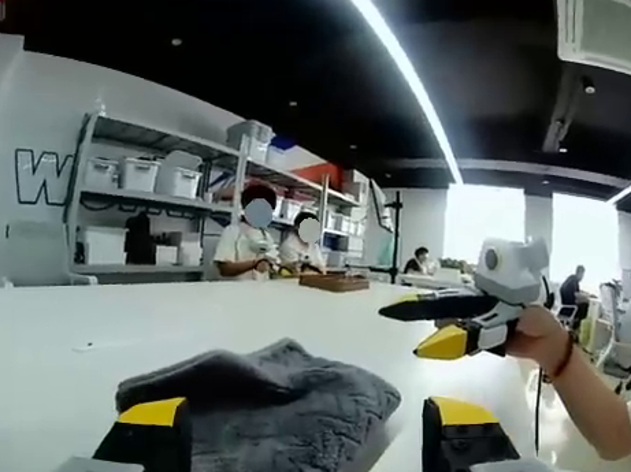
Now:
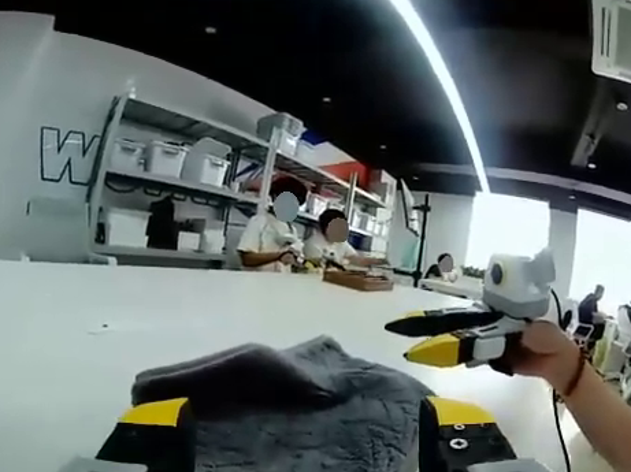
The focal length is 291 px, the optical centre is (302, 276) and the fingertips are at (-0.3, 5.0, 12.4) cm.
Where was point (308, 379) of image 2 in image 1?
[266, 378]
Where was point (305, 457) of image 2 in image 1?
[262, 444]
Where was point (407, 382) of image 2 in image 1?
[362, 376]
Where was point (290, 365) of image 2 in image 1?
[250, 367]
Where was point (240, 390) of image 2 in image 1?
[205, 391]
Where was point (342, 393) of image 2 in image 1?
[299, 389]
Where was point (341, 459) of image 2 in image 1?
[292, 445]
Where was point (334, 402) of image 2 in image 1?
[292, 398]
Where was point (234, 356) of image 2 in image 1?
[199, 362]
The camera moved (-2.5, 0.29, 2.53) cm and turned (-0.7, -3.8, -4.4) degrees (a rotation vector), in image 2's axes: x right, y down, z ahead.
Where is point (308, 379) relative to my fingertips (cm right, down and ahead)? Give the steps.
In image 1: (266, 378)
Lens distortion: too large to triangulate
Depth by eye: about 20.7 cm
Right of the camera: about 0.5 cm
Down from the camera: about 7.7 cm
Offset = (right, down, depth) - fingertips = (0.5, 7.7, 20.7) - (-0.3, 5.0, 12.4) = (0.8, 2.7, 8.3) cm
If I closed now, would that point be between the fingertips? no
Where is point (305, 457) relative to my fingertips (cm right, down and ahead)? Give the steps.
In image 1: (262, 444)
Lens distortion: too large to triangulate
Depth by eye: about 13.6 cm
Right of the camera: about 0.2 cm
Down from the camera: about 9.9 cm
Offset = (right, down, depth) - fingertips = (0.2, 9.9, 13.6) - (-0.3, 5.0, 12.4) = (0.5, 4.9, 1.2) cm
If I closed now, would that point be between the fingertips? no
